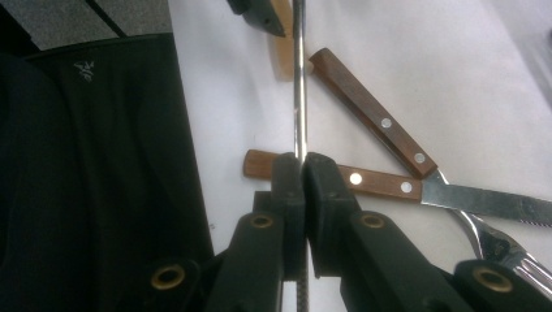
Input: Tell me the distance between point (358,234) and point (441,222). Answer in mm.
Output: 122 mm
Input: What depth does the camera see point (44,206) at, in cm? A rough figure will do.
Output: 20 cm
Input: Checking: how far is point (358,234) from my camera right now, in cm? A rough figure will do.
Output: 6 cm
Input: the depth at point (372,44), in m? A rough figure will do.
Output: 0.19 m
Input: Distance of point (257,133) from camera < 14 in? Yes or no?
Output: yes
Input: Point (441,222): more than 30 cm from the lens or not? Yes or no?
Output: no
